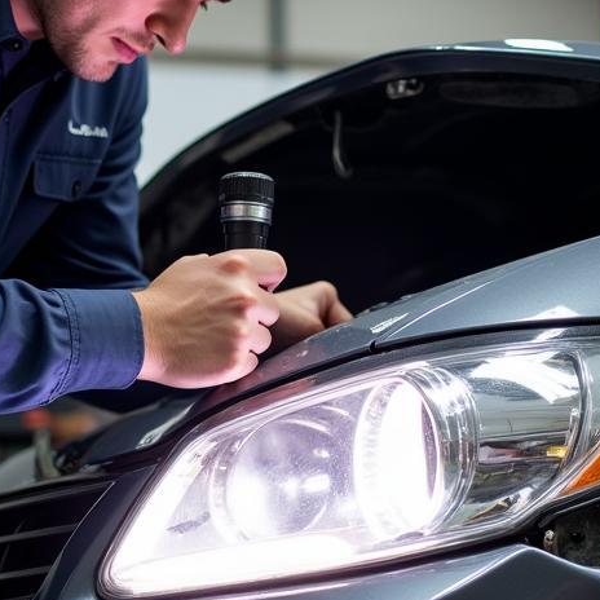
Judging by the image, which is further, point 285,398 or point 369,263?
point 369,263

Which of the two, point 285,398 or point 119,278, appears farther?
point 119,278

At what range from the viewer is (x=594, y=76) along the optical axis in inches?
54.6

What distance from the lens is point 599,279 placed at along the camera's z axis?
1076mm

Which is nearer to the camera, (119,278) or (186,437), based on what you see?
(186,437)

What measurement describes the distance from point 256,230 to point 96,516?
0.31 meters

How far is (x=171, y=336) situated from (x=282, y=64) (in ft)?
28.1

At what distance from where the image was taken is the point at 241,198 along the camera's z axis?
137cm

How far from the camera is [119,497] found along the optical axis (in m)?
1.21

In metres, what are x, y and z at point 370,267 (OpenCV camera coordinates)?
(0.09, -0.04, 1.97)

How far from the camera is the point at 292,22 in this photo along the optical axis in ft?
32.1

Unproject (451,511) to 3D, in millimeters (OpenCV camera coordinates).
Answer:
(99, 138, 1013)

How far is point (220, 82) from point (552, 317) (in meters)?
8.58

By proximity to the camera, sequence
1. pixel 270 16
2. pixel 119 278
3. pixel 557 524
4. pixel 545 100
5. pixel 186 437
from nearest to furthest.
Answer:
pixel 557 524 → pixel 186 437 → pixel 545 100 → pixel 119 278 → pixel 270 16

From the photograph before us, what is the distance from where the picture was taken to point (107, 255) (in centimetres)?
181

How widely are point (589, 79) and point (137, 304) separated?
1.47ft

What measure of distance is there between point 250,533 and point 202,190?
0.83 metres

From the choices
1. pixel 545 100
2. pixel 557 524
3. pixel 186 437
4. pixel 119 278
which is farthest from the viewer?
pixel 119 278

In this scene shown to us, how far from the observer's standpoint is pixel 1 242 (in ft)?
5.47

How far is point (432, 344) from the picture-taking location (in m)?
1.09

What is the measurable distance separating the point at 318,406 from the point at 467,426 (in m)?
0.13

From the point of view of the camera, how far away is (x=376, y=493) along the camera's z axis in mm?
1055

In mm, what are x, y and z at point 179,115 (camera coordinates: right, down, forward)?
(-729, -1110, 9328)
